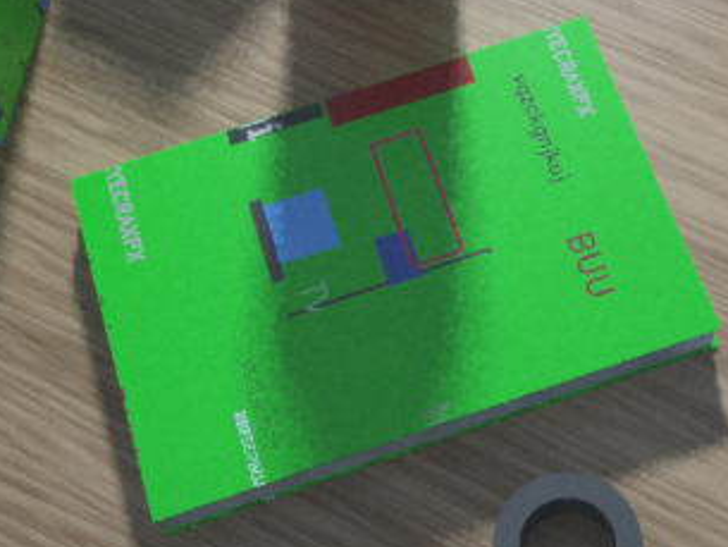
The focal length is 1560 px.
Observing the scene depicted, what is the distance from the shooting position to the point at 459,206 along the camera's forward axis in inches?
22.32

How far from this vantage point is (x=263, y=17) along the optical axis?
636mm

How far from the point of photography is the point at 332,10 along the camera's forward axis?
0.633 m

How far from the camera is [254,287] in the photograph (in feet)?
1.853

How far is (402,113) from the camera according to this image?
1.927ft

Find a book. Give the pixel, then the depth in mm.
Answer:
(385, 273), 560 mm
